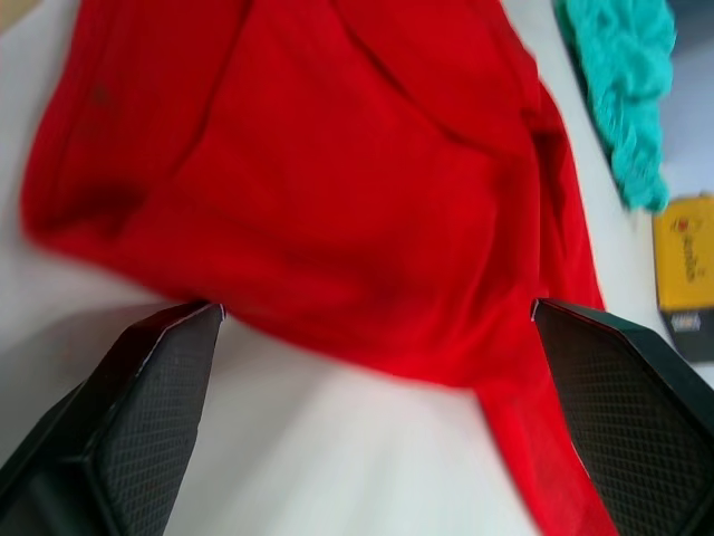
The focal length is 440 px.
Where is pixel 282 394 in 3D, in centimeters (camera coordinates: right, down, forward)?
(-1.9, 3.3, 11.2)

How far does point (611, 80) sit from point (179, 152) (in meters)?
0.51

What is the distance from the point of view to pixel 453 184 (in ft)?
0.61

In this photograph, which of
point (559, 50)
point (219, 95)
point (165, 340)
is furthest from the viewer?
point (559, 50)

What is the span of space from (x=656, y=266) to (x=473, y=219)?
1.838 ft

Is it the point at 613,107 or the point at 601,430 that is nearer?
the point at 601,430

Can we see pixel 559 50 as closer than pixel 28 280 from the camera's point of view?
No

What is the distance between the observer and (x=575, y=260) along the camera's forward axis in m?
0.27

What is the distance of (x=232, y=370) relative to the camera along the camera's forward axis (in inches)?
4.01

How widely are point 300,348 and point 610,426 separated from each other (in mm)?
72

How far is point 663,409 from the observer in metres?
0.06

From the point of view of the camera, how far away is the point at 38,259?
0.08 meters

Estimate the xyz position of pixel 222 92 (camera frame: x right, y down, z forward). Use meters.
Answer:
(-0.030, -0.039, 0.098)

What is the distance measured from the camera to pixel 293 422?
113 millimetres

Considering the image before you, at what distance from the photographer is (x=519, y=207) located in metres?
0.21

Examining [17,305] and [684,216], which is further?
[684,216]

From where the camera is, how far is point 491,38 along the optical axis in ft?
0.72

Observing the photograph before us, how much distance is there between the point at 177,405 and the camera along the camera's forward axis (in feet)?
0.24

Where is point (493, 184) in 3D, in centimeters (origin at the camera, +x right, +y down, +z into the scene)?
(6.4, -3.8, 20.7)

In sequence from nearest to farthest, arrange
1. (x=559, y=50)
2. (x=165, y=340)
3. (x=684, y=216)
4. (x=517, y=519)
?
1. (x=165, y=340)
2. (x=517, y=519)
3. (x=559, y=50)
4. (x=684, y=216)

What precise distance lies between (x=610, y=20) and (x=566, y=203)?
30.4cm

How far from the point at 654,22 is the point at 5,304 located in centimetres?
61.1

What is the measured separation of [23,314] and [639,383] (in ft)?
0.34
